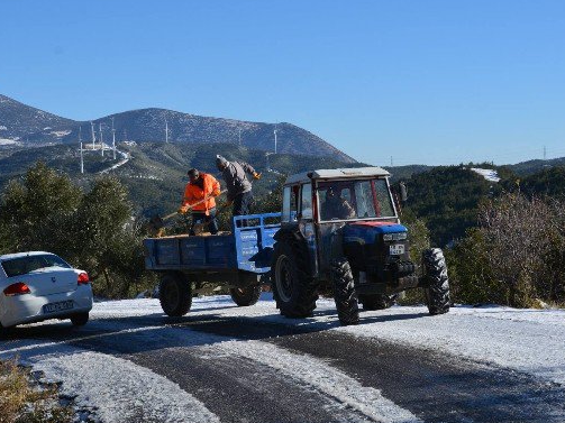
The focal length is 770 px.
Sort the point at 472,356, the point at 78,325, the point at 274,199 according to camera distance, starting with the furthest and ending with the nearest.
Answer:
the point at 274,199 > the point at 78,325 > the point at 472,356

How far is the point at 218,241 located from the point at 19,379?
17.5 ft

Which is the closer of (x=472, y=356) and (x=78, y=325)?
(x=472, y=356)

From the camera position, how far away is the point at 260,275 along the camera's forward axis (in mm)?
13232

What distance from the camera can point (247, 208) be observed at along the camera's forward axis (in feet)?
49.3

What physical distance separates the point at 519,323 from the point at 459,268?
533 centimetres

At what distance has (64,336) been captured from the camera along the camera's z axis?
43.7 ft

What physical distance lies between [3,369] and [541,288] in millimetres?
9696

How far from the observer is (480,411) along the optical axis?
6472 mm

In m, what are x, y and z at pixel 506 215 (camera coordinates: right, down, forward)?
(4.33, 0.09, 15.06)

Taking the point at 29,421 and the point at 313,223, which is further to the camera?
the point at 313,223

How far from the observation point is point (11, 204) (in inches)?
1519

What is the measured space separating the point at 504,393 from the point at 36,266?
982 cm

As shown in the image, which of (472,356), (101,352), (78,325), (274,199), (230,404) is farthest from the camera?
(274,199)

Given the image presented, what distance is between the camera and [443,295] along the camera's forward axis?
11.8 meters

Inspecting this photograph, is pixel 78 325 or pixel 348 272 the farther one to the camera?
pixel 78 325

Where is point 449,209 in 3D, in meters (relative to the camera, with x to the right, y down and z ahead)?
(13.02, -0.17, 60.43)

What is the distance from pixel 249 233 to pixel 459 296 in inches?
185

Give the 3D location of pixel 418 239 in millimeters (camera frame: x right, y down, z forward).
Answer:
(5085, 1052, 29051)

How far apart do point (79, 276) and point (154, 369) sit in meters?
5.65

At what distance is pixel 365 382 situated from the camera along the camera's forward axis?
7.74 meters

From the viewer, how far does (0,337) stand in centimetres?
1374

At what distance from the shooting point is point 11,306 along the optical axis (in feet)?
44.1
